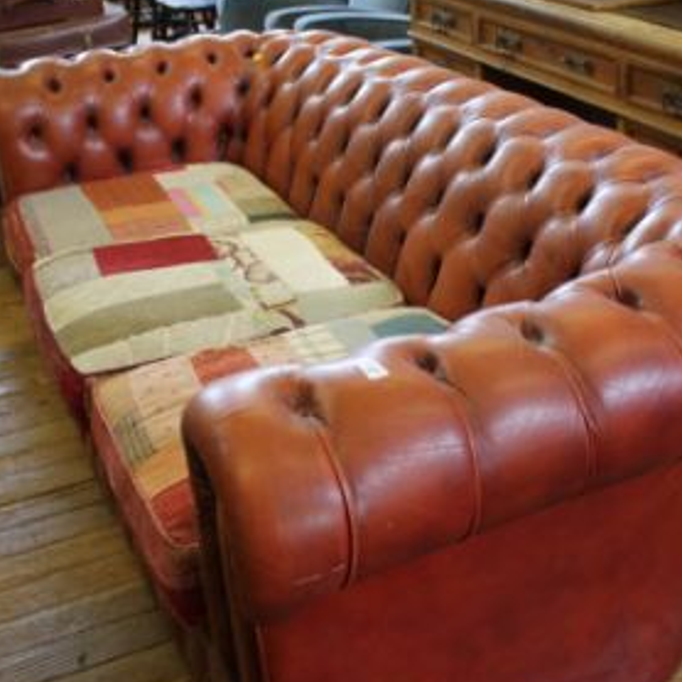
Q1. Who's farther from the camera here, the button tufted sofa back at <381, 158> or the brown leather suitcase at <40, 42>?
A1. brown leather suitcase

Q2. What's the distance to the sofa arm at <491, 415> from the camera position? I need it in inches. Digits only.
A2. 74.8

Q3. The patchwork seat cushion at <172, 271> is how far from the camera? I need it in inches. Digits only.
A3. 114.8

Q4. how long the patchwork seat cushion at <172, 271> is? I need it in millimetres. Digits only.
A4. 640

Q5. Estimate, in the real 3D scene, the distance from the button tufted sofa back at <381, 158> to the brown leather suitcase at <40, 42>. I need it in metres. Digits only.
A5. 1.954

